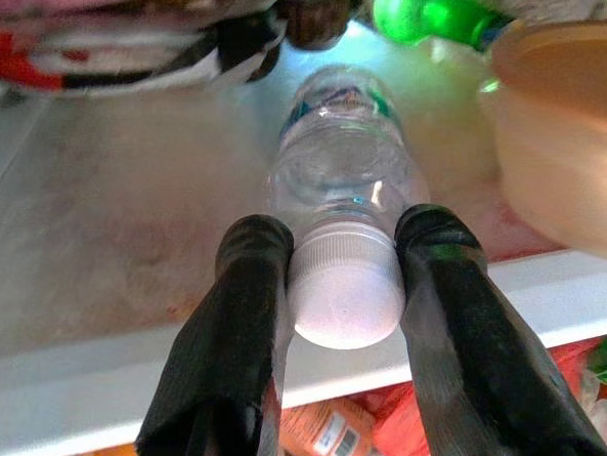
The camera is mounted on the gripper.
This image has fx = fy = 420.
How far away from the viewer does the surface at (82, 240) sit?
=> 17.9 centimeters
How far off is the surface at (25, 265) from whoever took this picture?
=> 17.0 centimeters
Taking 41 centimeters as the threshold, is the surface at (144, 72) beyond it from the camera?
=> No
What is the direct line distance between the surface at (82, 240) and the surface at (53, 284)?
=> 2.5 centimeters
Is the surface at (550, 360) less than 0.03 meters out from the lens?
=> No
